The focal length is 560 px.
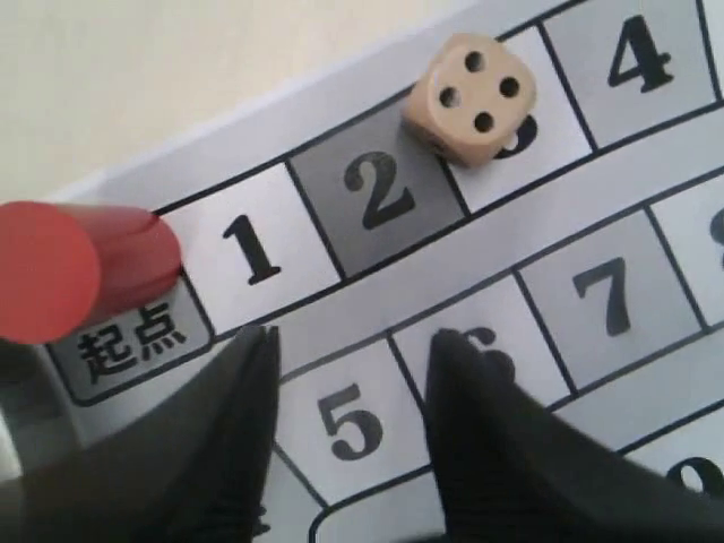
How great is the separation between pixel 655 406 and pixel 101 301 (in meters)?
0.166

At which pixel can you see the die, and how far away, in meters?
(472, 97), 0.149 meters

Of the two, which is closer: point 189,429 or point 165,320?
point 189,429

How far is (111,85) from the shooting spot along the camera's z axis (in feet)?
0.594

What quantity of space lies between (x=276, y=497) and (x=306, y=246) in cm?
8.4

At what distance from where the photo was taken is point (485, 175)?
0.178m

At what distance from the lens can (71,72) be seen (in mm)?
181

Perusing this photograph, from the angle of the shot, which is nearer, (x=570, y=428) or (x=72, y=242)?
(x=570, y=428)

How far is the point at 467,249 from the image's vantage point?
0.589 feet

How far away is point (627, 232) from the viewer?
177 mm

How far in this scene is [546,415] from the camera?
3.26 inches

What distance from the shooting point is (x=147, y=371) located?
0.607 ft

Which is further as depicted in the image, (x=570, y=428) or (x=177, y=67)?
(x=177, y=67)

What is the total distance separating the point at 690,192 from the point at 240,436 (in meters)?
0.158

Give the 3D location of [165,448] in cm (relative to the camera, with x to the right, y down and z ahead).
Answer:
(-2.4, 2.5, 6.9)

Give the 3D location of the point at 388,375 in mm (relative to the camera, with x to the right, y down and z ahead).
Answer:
(9, 42, 182)

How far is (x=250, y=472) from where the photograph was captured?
97 mm
